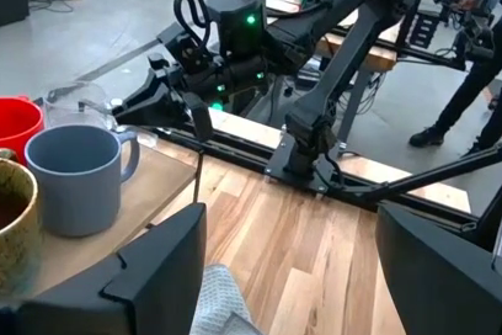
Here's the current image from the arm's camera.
[request] What lateral correction lines the TCP up with the grey-blue mug seen at <71, 152>?
[reply] Left 8.3 inches
[request] How far to go forward till I'm level with the grey-blue mug seen at <71, 152>?
[reply] ~11.6 inches
